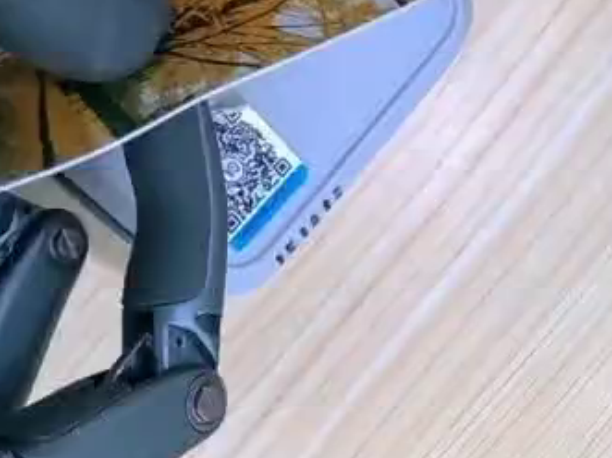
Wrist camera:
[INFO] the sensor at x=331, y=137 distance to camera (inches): 6.9
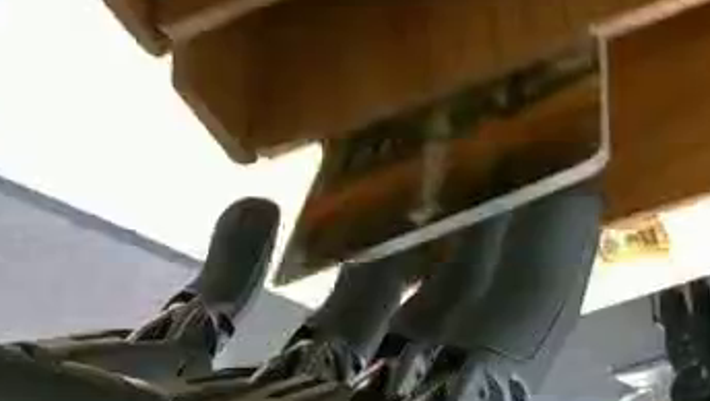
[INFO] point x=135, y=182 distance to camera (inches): 16.0
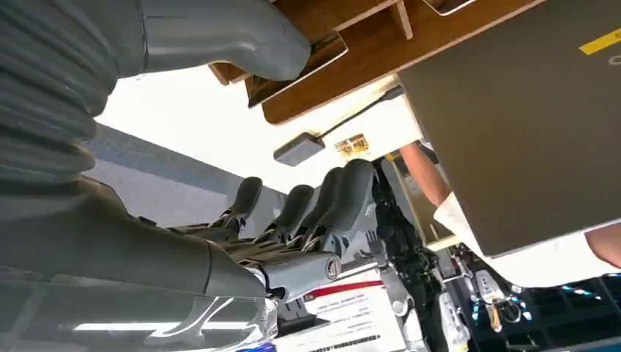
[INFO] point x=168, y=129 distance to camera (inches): 15.5
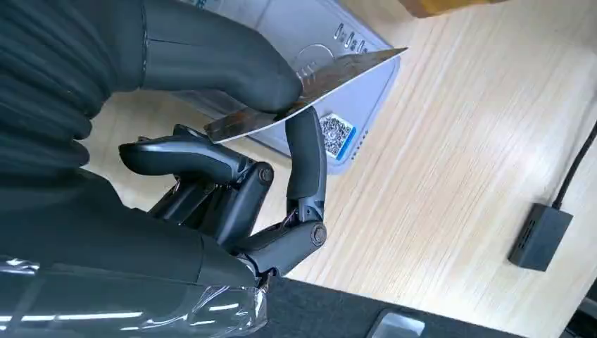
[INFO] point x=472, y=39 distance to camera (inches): 9.2
